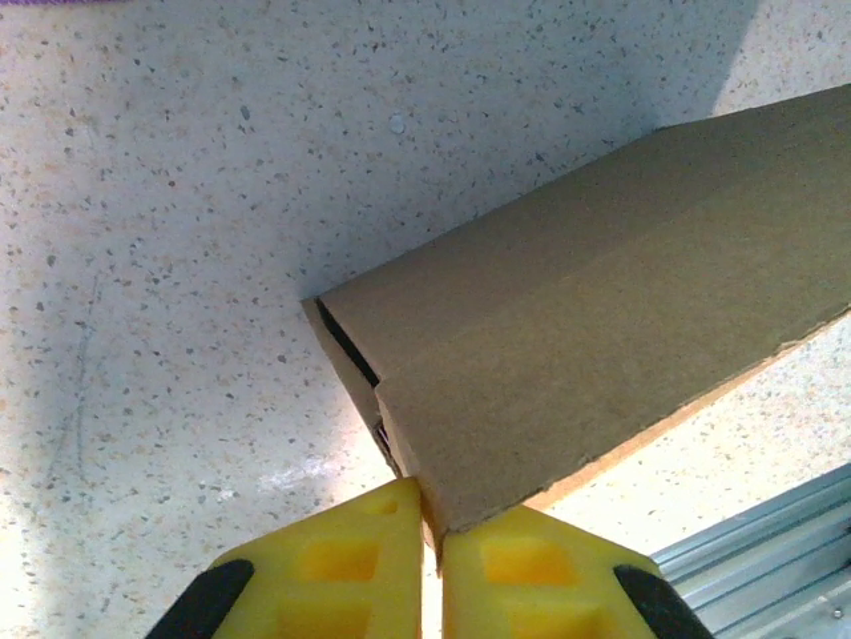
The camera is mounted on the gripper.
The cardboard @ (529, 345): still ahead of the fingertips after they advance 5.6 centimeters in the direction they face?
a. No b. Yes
a
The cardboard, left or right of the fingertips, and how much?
2.0 centimeters to the right.
